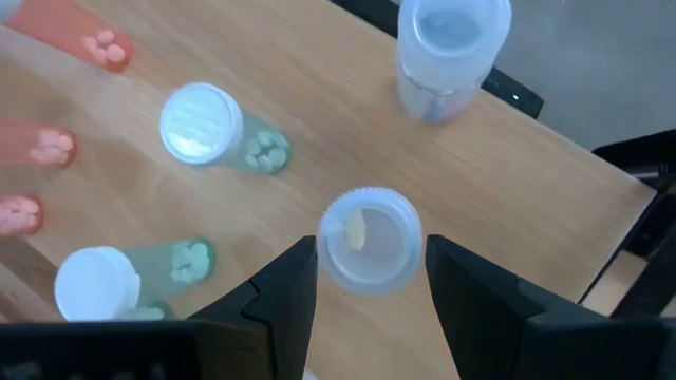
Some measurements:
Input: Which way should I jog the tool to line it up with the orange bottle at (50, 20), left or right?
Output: The answer is left.
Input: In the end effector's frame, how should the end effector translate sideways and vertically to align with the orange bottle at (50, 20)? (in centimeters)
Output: You'd move 13.4 cm left and 7.2 cm up.
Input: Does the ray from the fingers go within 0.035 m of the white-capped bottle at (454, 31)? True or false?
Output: false
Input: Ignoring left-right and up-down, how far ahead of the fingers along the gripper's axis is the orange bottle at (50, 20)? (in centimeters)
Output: Roughly 6.2 cm.
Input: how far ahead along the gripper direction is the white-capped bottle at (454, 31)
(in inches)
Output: 0.5 in along the approach axis.
